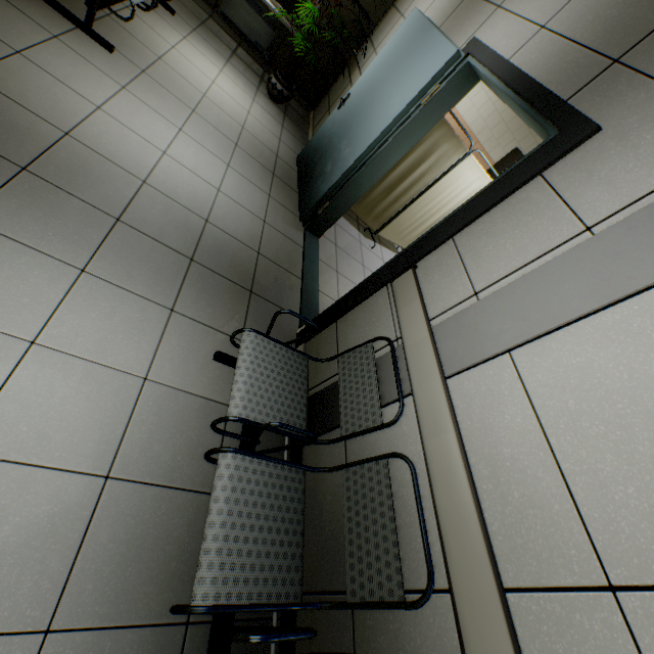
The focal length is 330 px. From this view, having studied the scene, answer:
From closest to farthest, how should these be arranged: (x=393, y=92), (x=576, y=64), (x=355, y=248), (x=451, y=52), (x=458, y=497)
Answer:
(x=458, y=497)
(x=576, y=64)
(x=451, y=52)
(x=393, y=92)
(x=355, y=248)

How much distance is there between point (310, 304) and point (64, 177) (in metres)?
1.94

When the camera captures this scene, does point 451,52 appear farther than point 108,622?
Yes

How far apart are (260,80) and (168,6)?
1424mm

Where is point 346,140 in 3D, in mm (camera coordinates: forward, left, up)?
(3518, -214, 2006)

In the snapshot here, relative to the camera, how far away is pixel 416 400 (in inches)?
60.6

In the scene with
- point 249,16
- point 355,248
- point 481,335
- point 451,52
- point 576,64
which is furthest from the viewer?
point 249,16

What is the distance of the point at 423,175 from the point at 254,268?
2740mm

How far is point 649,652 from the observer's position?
78 cm

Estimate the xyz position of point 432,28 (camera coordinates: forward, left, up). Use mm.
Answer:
(2979, -963, 2723)

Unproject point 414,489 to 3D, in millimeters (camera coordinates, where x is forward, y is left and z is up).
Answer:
(1335, -357, -665)

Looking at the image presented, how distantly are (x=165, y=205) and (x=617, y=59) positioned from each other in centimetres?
278

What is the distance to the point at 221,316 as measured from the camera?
2324 mm

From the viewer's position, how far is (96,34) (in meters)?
2.85

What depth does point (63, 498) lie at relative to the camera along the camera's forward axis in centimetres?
132

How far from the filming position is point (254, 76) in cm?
511

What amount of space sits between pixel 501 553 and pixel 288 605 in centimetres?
80

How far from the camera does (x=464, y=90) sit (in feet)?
8.95

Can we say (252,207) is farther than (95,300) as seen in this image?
Yes

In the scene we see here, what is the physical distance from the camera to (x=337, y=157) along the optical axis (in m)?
3.54

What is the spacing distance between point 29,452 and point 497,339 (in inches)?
77.7

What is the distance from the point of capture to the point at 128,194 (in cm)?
229

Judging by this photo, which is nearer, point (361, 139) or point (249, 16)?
point (361, 139)
